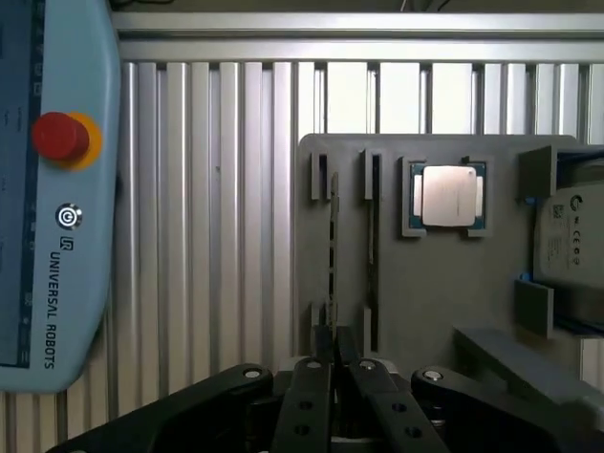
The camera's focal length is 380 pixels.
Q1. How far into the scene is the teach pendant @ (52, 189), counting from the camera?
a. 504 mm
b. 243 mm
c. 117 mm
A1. b

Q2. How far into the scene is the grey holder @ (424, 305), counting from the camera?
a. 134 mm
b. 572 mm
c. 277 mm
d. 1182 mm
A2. c

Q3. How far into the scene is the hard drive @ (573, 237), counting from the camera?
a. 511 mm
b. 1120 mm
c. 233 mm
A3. c

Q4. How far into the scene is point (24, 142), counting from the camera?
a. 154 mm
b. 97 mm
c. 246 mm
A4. c

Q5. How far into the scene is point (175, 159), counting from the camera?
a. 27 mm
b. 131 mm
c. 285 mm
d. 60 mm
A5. c

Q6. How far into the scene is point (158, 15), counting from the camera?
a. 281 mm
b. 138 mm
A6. a

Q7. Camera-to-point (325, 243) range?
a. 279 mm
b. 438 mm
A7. a

